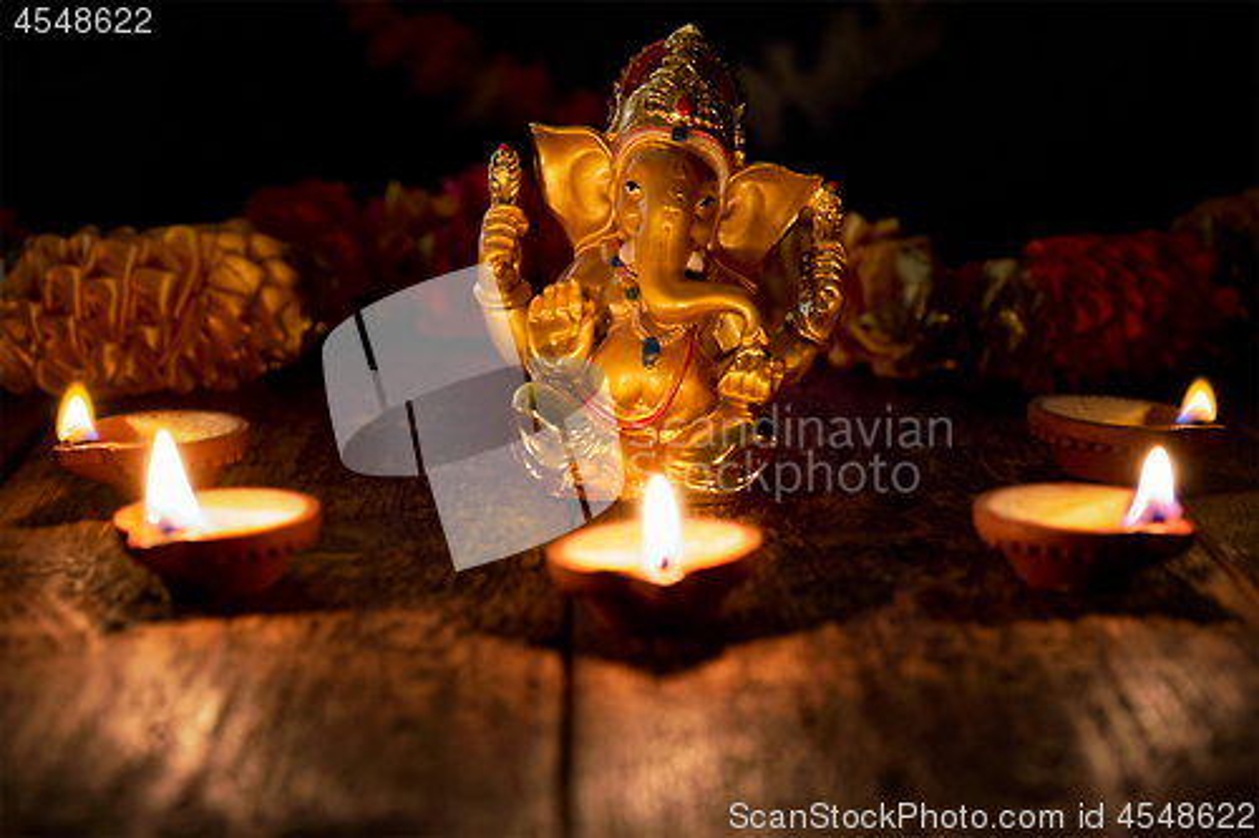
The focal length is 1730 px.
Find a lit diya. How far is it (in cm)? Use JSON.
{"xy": [1086, 527], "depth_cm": 52.5}
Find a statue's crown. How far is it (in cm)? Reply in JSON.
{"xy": [681, 91], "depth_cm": 57.6}
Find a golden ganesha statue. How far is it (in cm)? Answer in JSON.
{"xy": [658, 283], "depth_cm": 57.8}
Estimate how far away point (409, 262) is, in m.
0.781
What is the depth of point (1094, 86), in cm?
80.5
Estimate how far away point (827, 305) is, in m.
0.587
